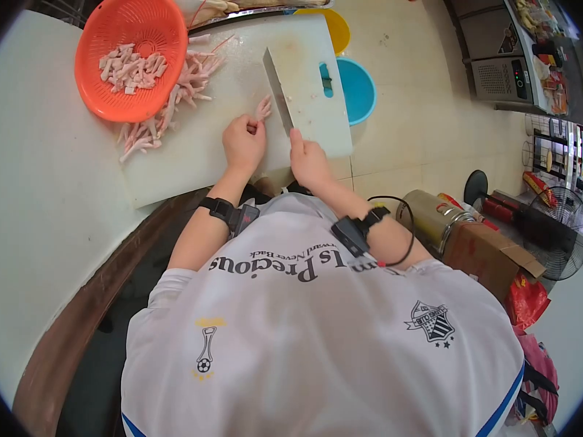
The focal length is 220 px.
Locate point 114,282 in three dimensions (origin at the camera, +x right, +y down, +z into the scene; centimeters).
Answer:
(-38.0, 13.7, 35.4)

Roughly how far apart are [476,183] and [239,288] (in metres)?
2.588

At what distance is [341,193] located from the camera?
39.4 centimetres

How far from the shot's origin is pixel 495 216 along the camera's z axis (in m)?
1.564

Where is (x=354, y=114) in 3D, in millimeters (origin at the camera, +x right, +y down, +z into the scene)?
(298, -491, 949)

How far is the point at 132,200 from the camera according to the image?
0.486 m

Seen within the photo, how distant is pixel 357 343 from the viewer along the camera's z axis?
0.158 m

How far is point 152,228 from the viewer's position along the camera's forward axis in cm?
59.2

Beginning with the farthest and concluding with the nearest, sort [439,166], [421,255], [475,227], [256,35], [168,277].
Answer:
[439,166] > [475,227] > [256,35] > [421,255] > [168,277]

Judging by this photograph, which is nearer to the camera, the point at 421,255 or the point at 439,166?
the point at 421,255

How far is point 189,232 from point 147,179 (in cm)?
27.0

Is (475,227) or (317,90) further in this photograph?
(475,227)

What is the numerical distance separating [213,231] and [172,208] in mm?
528

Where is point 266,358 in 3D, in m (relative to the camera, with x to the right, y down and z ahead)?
(-0.021, 0.115, 0.156)

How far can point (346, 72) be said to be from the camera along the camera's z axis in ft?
2.807

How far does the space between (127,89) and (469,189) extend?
2.592 meters

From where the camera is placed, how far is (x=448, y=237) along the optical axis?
1.098 m

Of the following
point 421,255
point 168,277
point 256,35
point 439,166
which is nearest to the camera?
point 168,277

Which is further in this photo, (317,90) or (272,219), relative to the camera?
(317,90)

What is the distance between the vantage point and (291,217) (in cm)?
39.0

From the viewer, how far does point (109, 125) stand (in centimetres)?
38.9

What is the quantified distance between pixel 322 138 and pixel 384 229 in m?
0.270

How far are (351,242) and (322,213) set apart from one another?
151 millimetres
